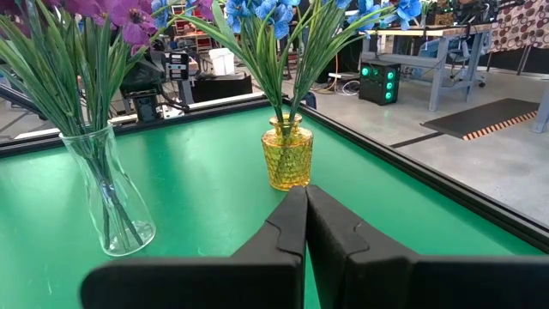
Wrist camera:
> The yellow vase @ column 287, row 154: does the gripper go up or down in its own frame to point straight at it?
down
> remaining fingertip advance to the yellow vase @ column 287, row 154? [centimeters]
25.6 centimeters
